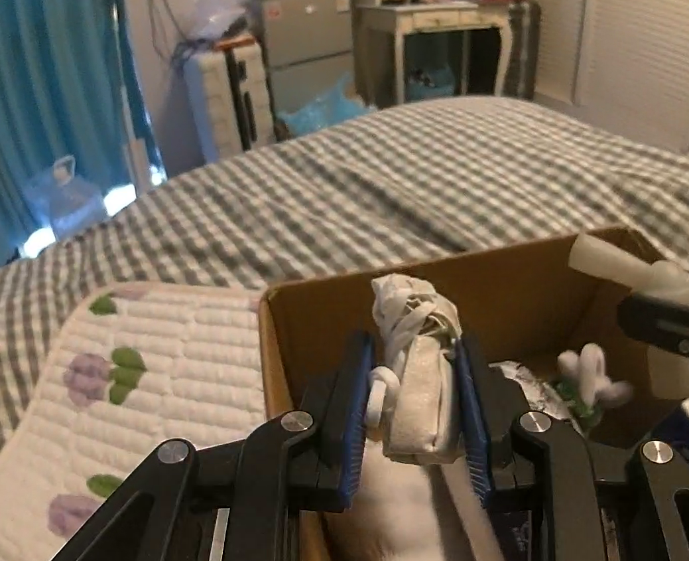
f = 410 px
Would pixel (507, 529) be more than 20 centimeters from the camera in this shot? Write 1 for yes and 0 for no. 0
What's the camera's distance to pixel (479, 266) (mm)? Roughly 189 millimeters
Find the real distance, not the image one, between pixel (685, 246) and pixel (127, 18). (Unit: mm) Roughly 1993 millimeters
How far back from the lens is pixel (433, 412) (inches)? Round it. Roughly 4 inches
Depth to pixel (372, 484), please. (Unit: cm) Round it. Roughly 16 centimeters
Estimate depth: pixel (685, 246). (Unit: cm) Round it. Roughly 29 centimeters
